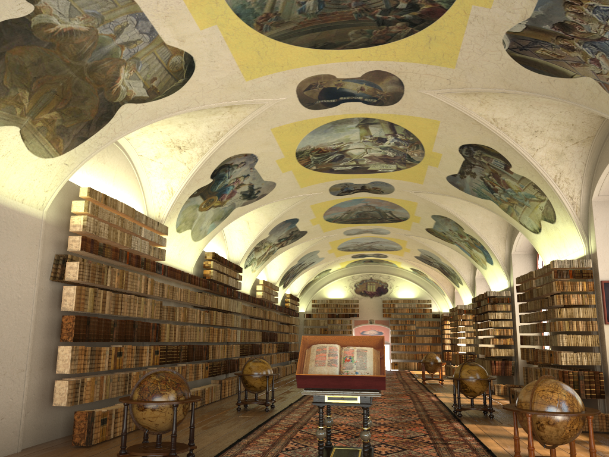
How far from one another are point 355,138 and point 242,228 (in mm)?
7858

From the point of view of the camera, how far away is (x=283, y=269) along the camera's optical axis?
29.2m

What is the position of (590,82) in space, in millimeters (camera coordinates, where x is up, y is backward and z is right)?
(2617, -8815, 4787)

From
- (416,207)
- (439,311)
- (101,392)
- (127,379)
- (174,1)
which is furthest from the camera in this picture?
(439,311)

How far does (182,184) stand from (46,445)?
690 cm

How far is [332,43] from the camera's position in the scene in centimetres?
1009

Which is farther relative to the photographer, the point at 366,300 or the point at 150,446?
the point at 366,300

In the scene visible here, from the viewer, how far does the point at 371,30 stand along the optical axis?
380 inches

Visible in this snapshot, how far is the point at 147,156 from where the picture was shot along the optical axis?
13.3m

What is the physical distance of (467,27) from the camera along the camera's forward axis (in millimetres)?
9033

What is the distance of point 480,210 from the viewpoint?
1947 cm

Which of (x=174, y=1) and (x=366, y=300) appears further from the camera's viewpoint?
(x=366, y=300)

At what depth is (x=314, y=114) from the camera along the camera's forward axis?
13.1 m

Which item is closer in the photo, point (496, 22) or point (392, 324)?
point (496, 22)

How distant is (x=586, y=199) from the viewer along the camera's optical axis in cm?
1273

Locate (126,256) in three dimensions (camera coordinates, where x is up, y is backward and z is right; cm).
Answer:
(-38, -1168, -393)

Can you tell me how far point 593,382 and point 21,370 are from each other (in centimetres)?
1165

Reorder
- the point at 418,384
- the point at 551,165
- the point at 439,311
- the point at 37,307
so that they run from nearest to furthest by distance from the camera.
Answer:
the point at 37,307
the point at 551,165
the point at 418,384
the point at 439,311

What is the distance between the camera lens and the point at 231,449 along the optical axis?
9176 mm

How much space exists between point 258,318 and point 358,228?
21.9ft

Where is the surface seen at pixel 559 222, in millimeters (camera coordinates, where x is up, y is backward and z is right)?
(418, -13600, 6588)

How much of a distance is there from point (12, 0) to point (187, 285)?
11026 millimetres

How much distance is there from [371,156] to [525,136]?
16.6 ft
